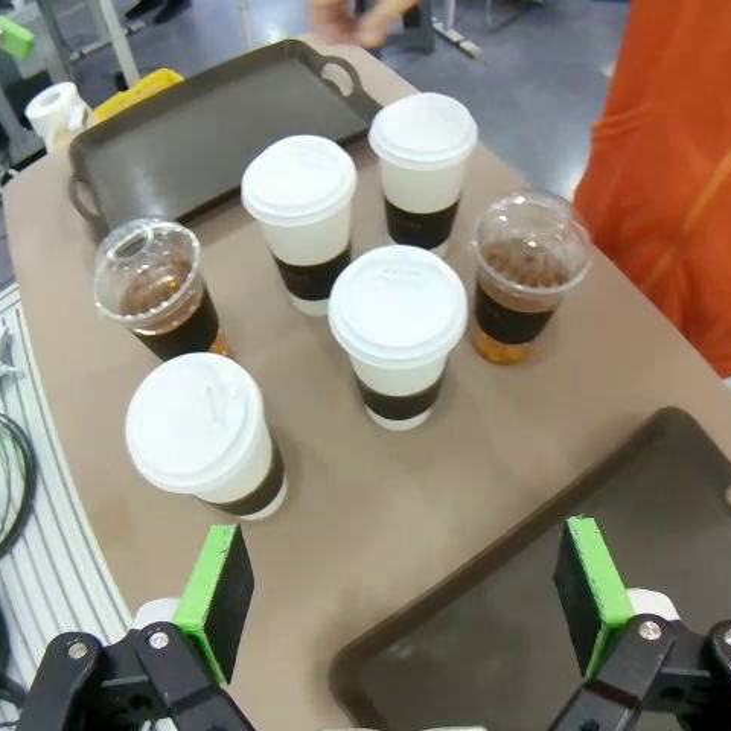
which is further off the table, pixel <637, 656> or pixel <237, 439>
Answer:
pixel <637, 656>
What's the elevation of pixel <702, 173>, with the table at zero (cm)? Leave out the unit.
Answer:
12.2
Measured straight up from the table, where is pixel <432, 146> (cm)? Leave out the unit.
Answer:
16.4
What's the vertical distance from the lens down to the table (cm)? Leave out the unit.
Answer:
45.9
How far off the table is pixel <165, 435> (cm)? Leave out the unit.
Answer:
16.7
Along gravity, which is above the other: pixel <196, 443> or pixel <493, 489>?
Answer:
pixel <196, 443>
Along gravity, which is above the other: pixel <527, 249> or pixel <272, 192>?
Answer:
pixel <272, 192>
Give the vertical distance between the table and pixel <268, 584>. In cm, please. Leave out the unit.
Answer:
0.0
